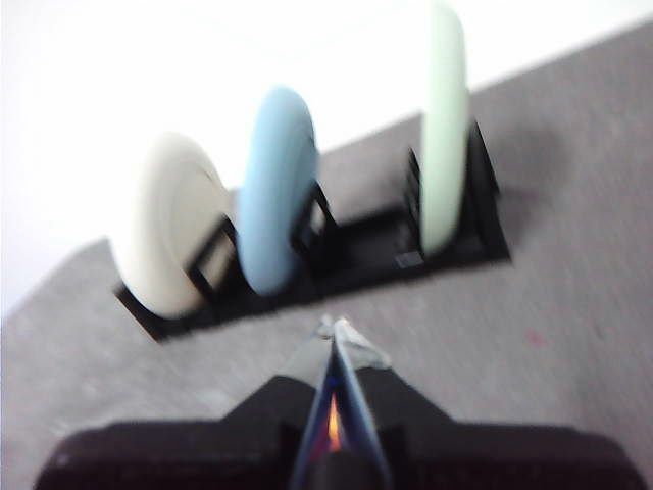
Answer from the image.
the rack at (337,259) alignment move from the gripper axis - right: 0.1 inches, down: 4.9 inches
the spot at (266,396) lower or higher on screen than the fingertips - lower
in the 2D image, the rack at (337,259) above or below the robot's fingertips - above
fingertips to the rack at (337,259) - 14.3 inches
